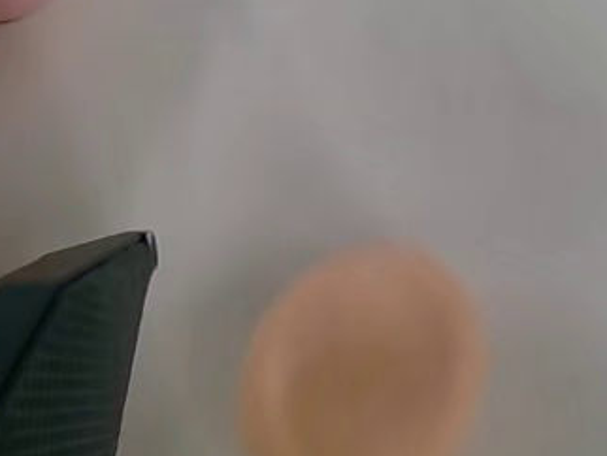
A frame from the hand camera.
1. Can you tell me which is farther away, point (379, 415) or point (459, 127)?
point (459, 127)
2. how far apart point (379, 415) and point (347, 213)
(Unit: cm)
4.9 cm
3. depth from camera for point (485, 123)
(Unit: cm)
17.8 cm
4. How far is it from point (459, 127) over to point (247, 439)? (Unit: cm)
9.2 cm
